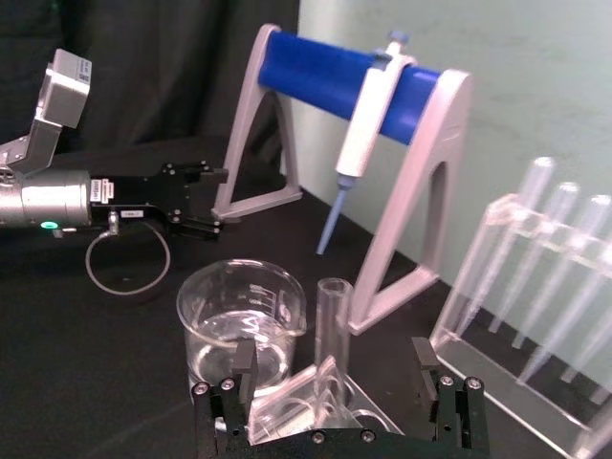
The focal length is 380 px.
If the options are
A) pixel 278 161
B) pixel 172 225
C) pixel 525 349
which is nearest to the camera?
pixel 172 225

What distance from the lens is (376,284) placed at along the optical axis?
398mm

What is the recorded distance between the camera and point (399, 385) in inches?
14.63

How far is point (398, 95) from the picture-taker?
0.361 meters

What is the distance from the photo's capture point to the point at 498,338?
442 millimetres

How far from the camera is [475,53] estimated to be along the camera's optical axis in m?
0.679

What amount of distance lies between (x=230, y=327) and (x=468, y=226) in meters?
0.627

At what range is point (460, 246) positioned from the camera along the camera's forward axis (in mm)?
827

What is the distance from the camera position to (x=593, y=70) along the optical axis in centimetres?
56.2

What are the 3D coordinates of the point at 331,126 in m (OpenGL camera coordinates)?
(0.071, 0.279, -1.014)

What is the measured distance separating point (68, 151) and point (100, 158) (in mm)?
113

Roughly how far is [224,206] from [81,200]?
238 mm

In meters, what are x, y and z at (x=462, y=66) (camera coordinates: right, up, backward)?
(0.297, 0.309, -0.704)

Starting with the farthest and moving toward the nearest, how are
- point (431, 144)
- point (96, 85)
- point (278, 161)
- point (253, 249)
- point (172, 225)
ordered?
point (278, 161), point (96, 85), point (253, 249), point (172, 225), point (431, 144)

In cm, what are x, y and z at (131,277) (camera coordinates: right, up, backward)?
(-21.1, -5.8, -45.7)

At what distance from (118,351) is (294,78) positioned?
36.3 cm

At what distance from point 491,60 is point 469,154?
0.562 feet

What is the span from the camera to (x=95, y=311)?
1.340ft

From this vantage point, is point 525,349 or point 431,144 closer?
point 431,144

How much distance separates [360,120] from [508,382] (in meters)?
0.306

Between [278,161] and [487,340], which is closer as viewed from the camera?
[487,340]

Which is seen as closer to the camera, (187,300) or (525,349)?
(187,300)

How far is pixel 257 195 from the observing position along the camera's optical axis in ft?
2.227
